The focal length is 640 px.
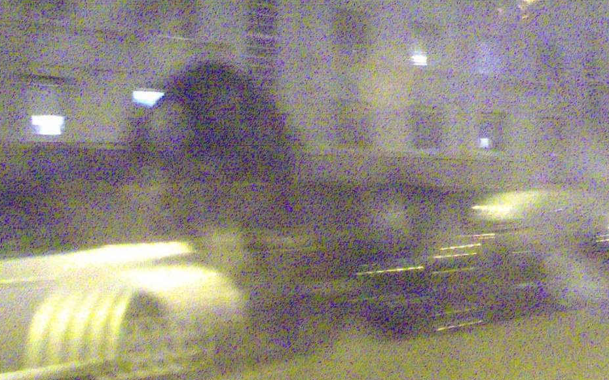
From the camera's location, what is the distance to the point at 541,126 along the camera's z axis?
2843 centimetres

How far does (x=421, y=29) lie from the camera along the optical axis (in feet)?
80.4

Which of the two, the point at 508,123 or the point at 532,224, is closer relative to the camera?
the point at 532,224

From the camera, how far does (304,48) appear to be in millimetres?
21310

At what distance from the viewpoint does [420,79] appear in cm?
2415

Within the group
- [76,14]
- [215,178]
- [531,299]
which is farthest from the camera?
[76,14]

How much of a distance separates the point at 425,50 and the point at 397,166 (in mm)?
4938

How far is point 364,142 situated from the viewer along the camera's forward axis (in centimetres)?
2286

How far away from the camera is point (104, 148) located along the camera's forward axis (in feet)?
57.3

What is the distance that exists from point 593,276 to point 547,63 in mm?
22784

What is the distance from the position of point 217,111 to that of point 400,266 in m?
7.42

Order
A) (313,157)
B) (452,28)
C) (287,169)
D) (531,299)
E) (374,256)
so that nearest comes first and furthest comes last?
(374,256)
(531,299)
(287,169)
(313,157)
(452,28)

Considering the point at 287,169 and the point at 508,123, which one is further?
the point at 508,123

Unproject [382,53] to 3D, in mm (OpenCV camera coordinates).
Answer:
(2778, -4700, 23132)

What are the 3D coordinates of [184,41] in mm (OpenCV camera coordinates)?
(-3568, -4230, 18747)

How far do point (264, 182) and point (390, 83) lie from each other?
39.7 ft

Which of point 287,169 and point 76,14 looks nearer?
point 287,169

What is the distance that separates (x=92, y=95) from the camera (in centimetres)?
1732

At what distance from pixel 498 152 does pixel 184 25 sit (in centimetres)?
1431

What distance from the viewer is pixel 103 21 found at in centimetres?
1749

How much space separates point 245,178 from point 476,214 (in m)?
5.69

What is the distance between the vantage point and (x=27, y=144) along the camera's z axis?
53.5 ft

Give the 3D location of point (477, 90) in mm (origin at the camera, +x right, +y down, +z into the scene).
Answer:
(6826, -3801, 25863)
